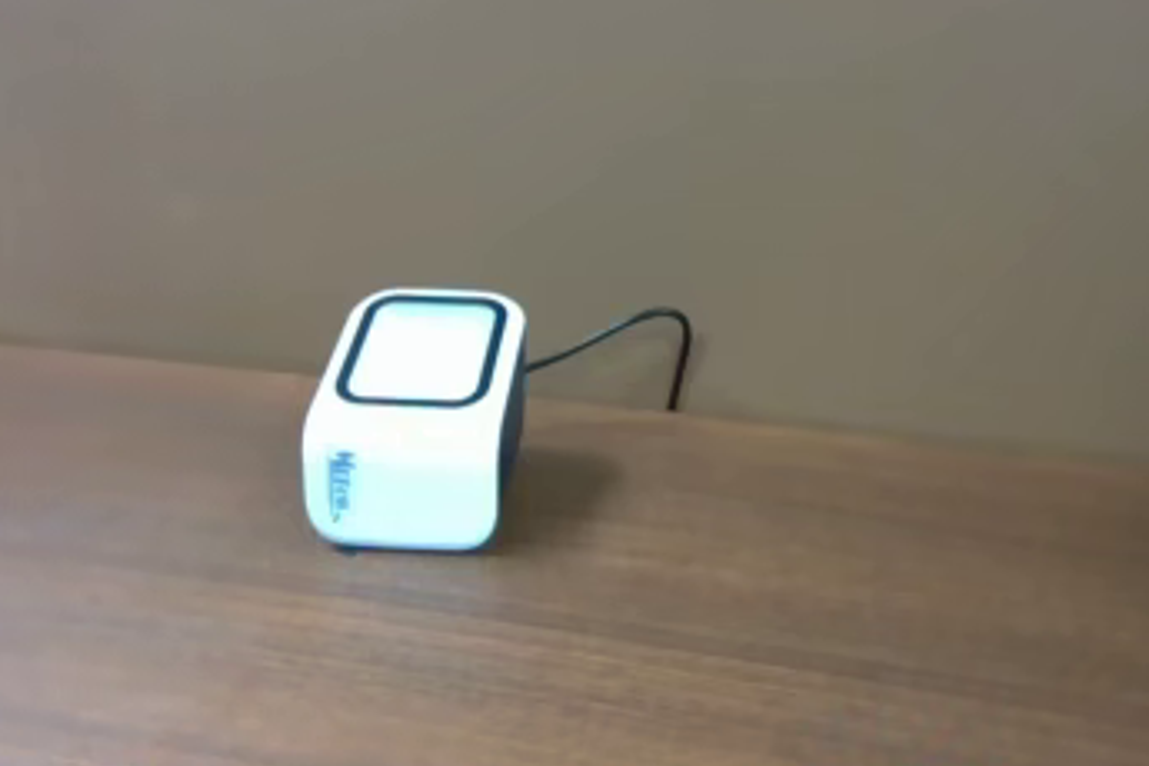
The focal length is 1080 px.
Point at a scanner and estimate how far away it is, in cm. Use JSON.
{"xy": [417, 421], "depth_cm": 48.1}
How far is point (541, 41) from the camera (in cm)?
57.4
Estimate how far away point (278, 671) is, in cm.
41.2
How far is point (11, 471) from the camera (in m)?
0.56
